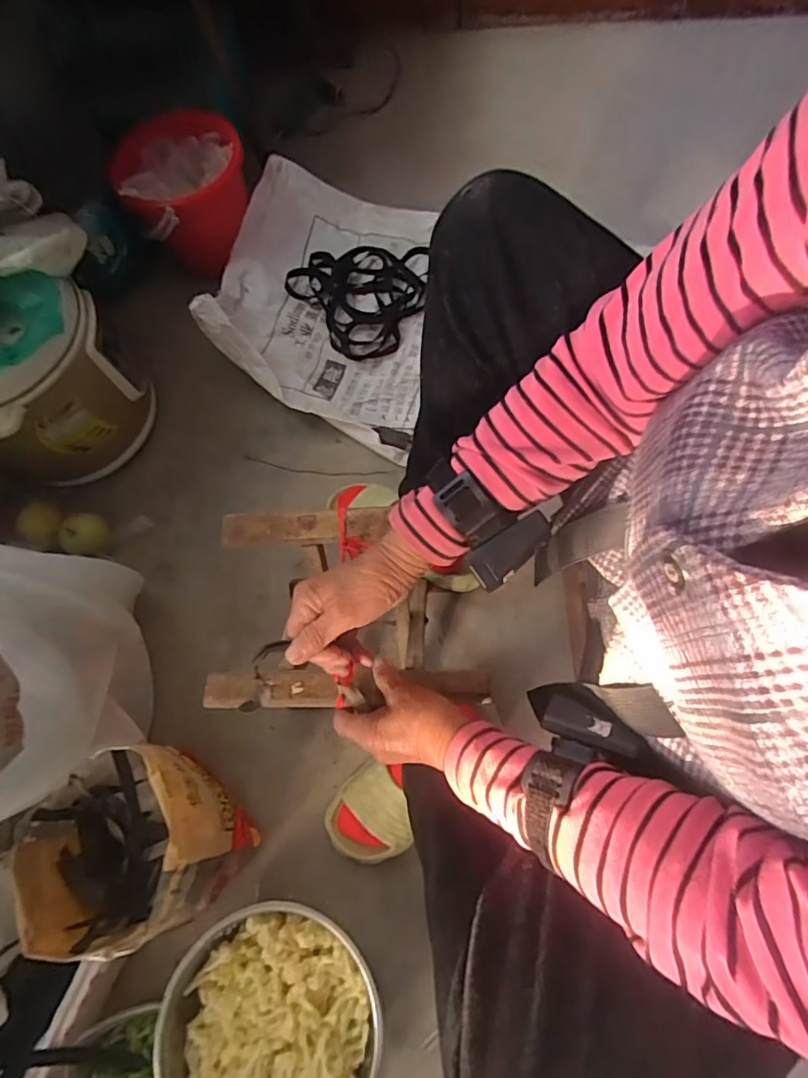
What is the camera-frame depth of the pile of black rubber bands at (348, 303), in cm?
95.6
